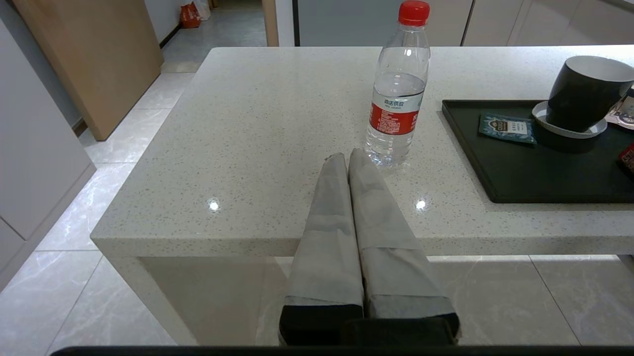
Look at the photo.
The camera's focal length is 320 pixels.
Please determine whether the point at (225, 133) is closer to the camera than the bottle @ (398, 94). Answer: No
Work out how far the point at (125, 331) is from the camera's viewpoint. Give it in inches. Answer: The depth is 43.1 inches.
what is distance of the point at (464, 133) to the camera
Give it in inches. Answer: Its depth is about 20.5 inches.
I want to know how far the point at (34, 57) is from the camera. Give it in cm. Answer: Close to 146.6 centimetres.
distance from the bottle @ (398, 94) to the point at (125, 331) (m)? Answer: They're about 1.206 metres apart.
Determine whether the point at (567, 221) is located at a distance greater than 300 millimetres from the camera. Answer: Yes
